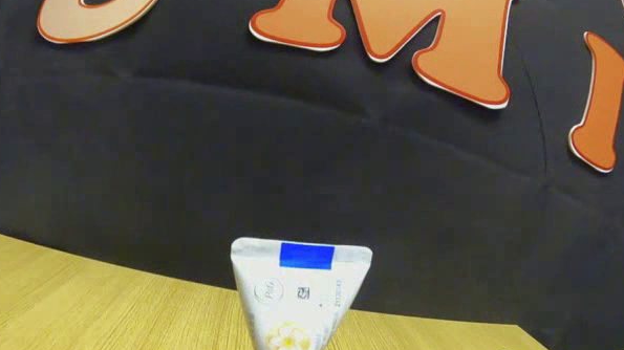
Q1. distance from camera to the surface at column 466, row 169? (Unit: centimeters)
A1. 49.0 centimeters

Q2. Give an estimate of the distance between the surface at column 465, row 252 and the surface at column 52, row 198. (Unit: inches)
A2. 27.4 inches

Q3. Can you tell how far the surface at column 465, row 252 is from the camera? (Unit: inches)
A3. 20.0 inches

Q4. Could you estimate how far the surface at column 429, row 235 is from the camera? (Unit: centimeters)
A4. 50.2 centimeters

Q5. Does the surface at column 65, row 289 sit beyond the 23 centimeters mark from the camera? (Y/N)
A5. Y

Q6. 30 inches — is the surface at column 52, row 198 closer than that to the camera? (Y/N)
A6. Y

